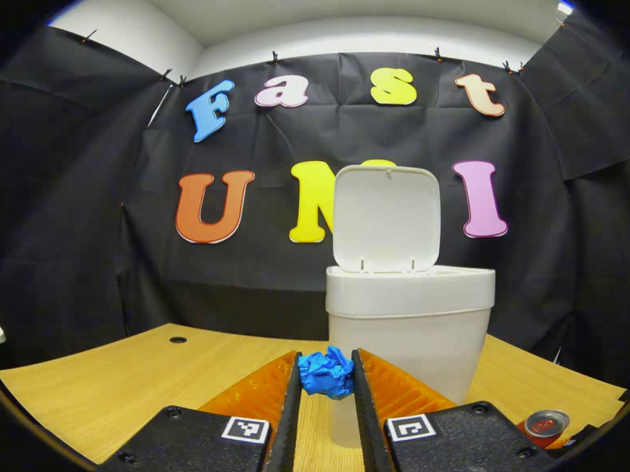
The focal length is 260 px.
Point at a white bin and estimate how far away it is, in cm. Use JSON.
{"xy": [408, 304], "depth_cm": 23.5}
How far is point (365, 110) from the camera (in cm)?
81.8
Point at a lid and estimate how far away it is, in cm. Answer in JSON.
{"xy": [387, 196], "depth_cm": 40.9}
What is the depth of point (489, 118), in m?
0.715
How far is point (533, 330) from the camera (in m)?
0.638
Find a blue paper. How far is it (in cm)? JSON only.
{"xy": [326, 369], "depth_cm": 12.4}
